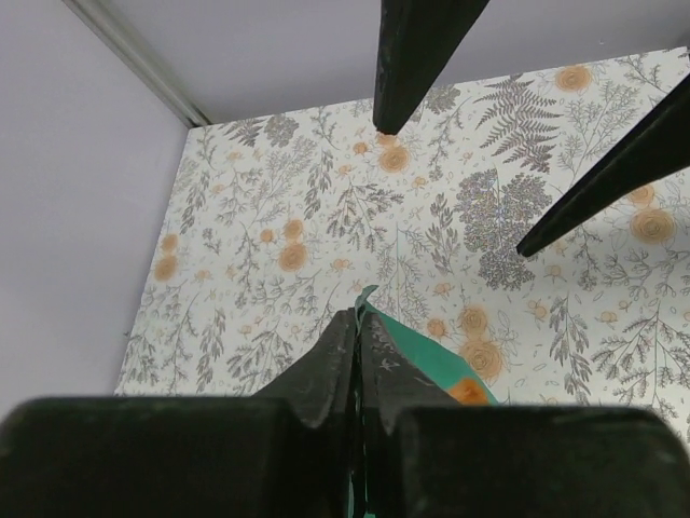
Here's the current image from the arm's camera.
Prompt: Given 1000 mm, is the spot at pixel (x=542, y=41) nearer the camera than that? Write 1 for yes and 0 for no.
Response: 1

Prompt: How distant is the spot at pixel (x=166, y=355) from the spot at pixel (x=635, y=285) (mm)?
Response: Around 551 mm.

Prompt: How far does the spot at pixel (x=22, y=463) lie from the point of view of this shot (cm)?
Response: Estimated at 3 cm.

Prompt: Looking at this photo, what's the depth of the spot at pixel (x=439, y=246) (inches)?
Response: Estimated at 21 in.

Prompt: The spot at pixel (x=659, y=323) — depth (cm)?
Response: It's about 42 cm away.

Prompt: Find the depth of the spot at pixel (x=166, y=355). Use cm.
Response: Somewhere near 61 cm.

